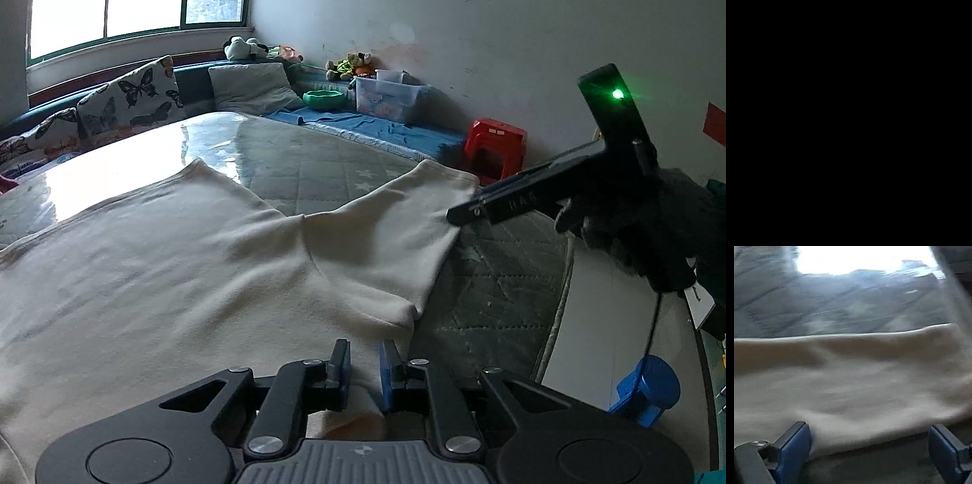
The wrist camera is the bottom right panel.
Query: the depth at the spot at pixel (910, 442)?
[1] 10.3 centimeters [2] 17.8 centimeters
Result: [2]
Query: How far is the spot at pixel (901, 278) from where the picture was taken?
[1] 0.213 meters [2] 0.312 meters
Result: [2]
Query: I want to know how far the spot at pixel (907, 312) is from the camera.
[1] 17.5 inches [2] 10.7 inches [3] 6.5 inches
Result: [2]
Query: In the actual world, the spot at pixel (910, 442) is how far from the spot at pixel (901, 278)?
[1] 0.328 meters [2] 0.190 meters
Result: [2]
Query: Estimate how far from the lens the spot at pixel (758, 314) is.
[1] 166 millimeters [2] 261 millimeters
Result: [2]
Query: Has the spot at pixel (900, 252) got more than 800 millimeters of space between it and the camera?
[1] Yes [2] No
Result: [2]
